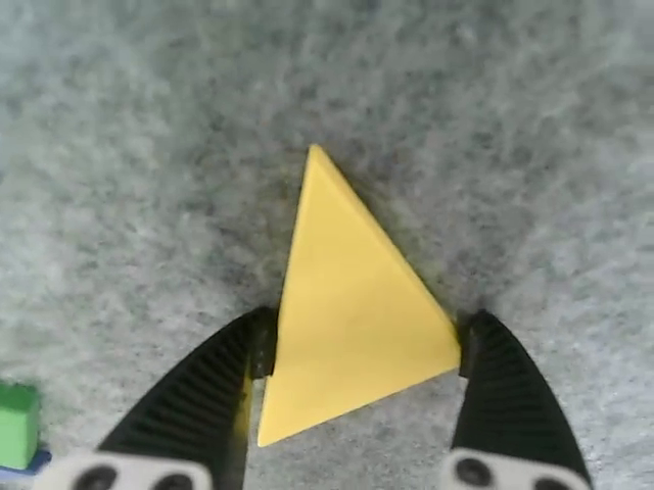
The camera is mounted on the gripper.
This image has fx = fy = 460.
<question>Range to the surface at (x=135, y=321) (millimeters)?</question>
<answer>around 118 mm</answer>
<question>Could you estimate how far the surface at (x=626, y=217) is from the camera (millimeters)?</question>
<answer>around 97 mm</answer>
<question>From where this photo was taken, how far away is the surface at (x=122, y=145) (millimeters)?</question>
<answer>around 88 mm</answer>
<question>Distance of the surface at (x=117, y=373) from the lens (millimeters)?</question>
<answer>around 132 mm</answer>
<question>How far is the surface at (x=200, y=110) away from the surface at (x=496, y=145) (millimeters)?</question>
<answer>around 55 mm</answer>
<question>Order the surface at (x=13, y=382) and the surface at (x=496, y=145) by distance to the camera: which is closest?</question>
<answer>the surface at (x=496, y=145)</answer>
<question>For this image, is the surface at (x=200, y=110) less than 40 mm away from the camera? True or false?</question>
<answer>false</answer>
